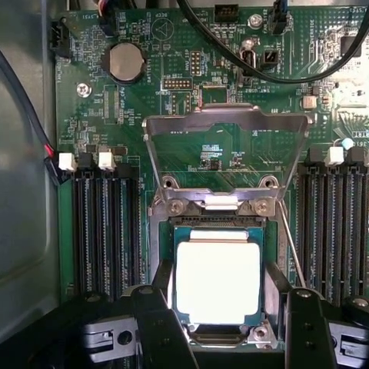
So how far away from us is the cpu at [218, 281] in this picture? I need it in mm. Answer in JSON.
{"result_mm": 140}
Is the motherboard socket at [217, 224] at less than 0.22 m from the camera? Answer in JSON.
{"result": true}
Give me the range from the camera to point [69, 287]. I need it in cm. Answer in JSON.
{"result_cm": 17.7}
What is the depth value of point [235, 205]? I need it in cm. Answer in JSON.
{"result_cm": 16.3}
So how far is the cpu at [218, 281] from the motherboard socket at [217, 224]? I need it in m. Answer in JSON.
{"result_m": 0.034}
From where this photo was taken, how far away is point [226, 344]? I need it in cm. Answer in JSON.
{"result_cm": 16.5}
